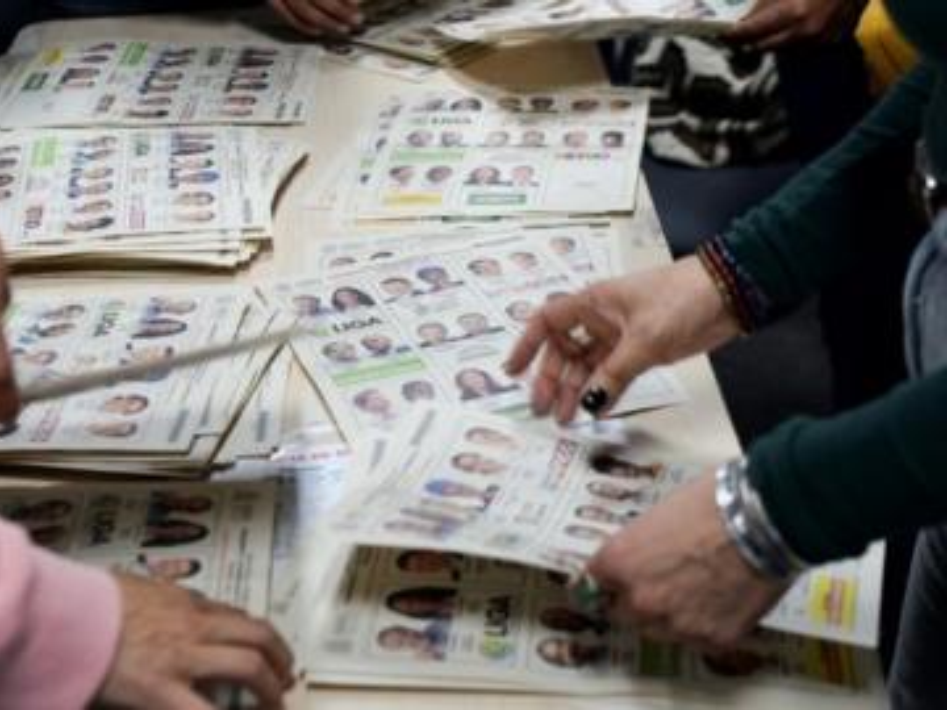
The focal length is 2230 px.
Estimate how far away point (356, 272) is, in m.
1.495
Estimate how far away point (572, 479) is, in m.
1.240
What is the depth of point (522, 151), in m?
1.637
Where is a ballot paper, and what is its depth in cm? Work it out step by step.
Location: (514, 566)
Endpoints: (330, 529), (872, 629)
Size in pixels = √((872 − 330)² + (629 − 529)²) = 551 px
Physical size ≈ 29.1 cm
Distance = focal length × physical size / size in pixels = 2230 × 29.1 / 551 = 117.8 cm
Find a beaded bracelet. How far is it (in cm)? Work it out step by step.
Location: (735, 285)
Endpoints: (706, 243), (758, 324)
Size in pixels = √((758 − 706)² + (324 − 243)²) = 96 px
Physical size ≈ 5.8 cm
Distance = focal length × physical size / size in pixels = 2230 × 5.8 / 96 = 134.7 cm
